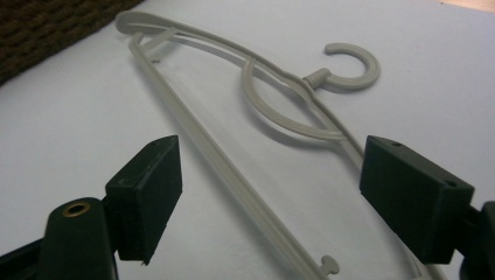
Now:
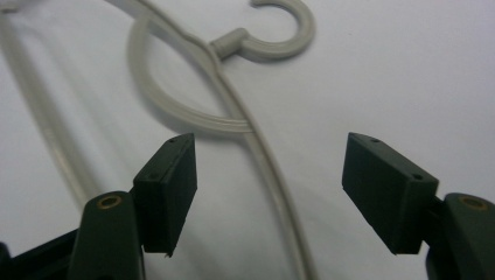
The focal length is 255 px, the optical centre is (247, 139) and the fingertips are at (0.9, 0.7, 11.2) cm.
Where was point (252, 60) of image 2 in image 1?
[334, 91]
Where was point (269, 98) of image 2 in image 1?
[353, 117]
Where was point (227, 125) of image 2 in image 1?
[325, 134]
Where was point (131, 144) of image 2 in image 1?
[245, 151]
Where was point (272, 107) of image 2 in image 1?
[357, 123]
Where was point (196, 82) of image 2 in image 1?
[294, 106]
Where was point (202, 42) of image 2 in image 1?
[298, 78]
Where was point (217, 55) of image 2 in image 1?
[310, 86]
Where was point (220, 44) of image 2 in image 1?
[311, 79]
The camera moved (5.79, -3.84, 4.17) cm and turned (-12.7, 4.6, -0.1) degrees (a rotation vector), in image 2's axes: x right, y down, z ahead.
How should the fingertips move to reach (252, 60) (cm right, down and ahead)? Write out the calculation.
Same point in image 1: (334, 91)
Lens distortion: small
Corrected for the turn = (334, 91) rotated by (12.7, -4.6, 0.1) degrees = (317, 31)
Shift in x = 317 - 252 = 65 px
Pixels from centre = 317 - 247 = 70 px
Depth = (focal length * move right - pixels from centre * move ahead) / shift = (255 * 5.79 - 70 * 4.17) / 65 = (1476.45 - 291.9) / 65 = 1184.55 / 65 = 18.2 cm
Right of the camera = (x - centre x) * depth / focal length = (252 - 247) * 18.2 / 255 = 0.4 cm
Down from the camera = (y - centre y) * depth / focal length = (60 - 139) * 18.2 / 255 = -5.6 cm
From the fingertips = (right, down, depth) - fingertips = (0.4, -5.6, 18.2) - (0.9, 0.7, 11.2) = (-0.5, -6.3, 7.0) cm
Between the fingers? no
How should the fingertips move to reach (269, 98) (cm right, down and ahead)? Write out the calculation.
Same point in image 1: (353, 117)
Lens distortion: small
Corrected for the turn = (353, 117) rotated by (12.7, -4.6, 0.1) degrees = (334, 60)
Shift in x = 334 - 269 = 65 px
Pixels from centre = 334 - 247 = 87 px
Depth = (focal length * move right - pixels from centre * move ahead) / shift = (255 * 5.79 - 87 * 4.17) / 65 = (1476.45 - 362.79) / 65 = 1113.66 / 65 = 17.1 cm
Right of the camera = (x - centre x) * depth / focal length = (269 - 247) * 17.1 / 255 = 1.5 cm
Down from the camera = (y - centre y) * depth / focal length = (98 - 139) * 17.1 / 255 = -2.7 cm
From the fingertips = (right, down, depth) - fingertips = (1.5, -2.7, 17.1) - (0.9, 0.7, 11.2) = (0.6, -3.4, 5.9) cm
Between the fingers? no
